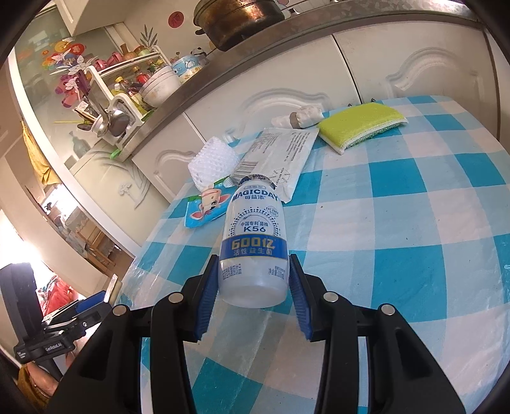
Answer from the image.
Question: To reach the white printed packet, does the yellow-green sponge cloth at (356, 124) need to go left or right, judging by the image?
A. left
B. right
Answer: A.

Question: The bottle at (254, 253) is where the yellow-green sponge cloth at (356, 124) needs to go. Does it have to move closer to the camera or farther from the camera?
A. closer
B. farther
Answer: A.

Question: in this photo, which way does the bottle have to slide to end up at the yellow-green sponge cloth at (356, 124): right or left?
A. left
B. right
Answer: B.

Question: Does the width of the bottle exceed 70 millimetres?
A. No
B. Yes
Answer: A.

